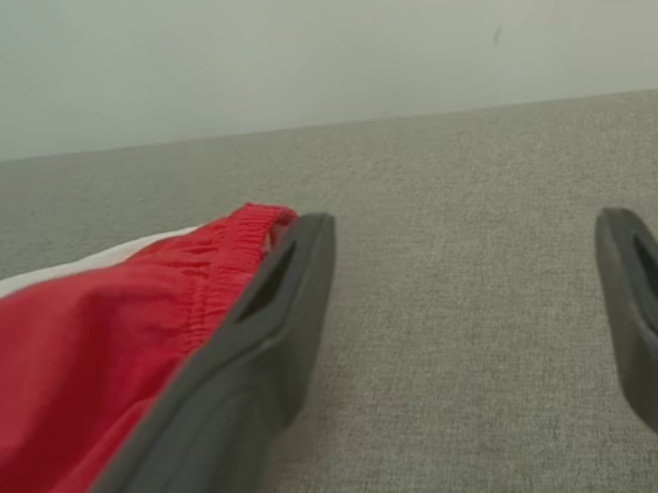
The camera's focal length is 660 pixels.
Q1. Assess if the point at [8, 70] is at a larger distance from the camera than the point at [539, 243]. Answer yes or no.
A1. yes

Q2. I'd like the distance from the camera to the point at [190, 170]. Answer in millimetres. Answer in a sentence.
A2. The depth is 428 millimeters.

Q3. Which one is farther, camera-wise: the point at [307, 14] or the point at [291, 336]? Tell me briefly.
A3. Farther: the point at [307, 14]

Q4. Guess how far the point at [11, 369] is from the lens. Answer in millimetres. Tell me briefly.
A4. Around 233 millimeters.

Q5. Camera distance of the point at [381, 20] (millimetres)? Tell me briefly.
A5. About 553 millimeters from the camera.

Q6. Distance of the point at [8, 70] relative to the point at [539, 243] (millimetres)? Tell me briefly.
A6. 638 millimeters

